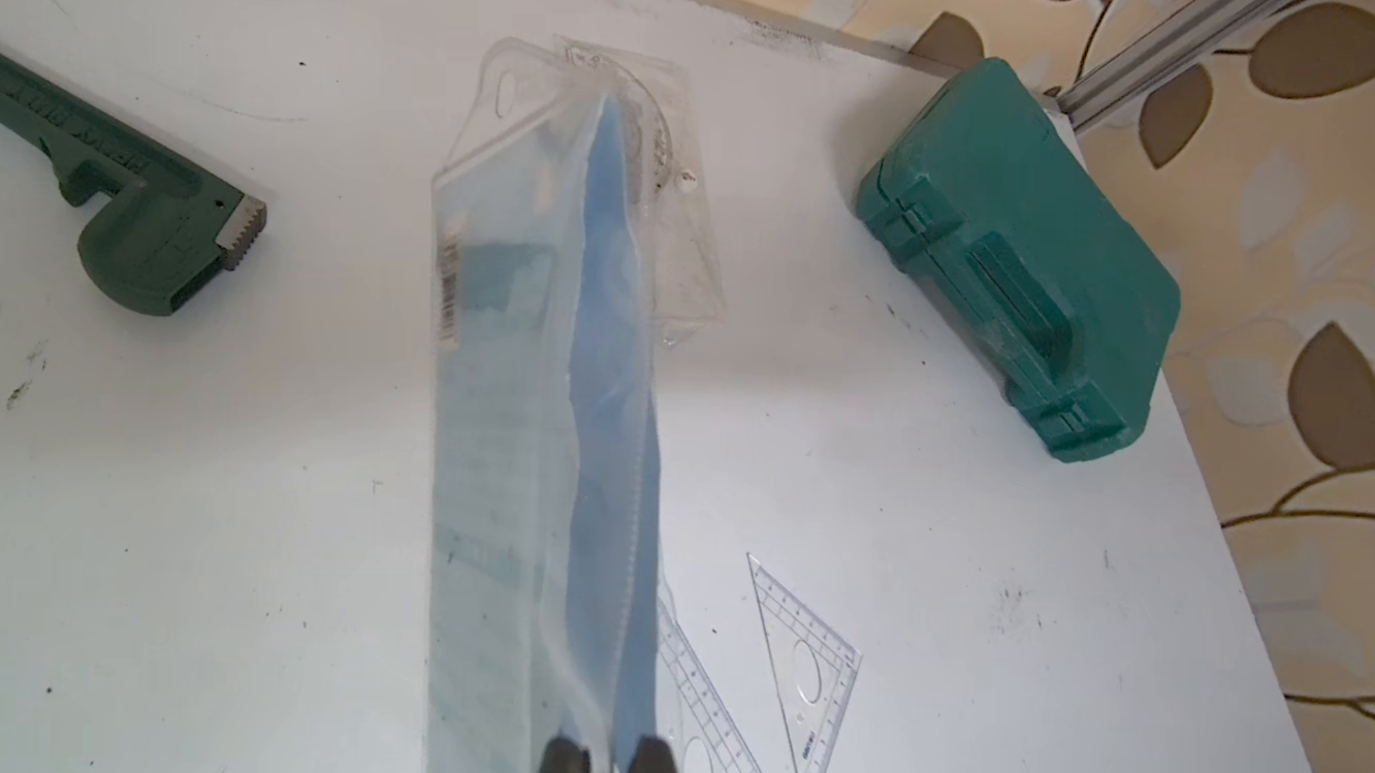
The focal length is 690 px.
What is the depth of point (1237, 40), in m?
0.62
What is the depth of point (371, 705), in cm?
26.6
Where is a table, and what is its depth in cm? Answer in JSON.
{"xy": [49, 623], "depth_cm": 23.2}
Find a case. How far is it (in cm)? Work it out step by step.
Pixel: (1016, 250)
Edge pixels: (916, 119), (1150, 405)
Size in the image = sqrt((1150 - 916)**2 + (405 - 119)**2) = 370 px
Real size ~ 24.4 cm
Depth = focal length * real size / size in the image = 690 * 24.4 / 370 = 45.5 cm
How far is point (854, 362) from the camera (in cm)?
44.0
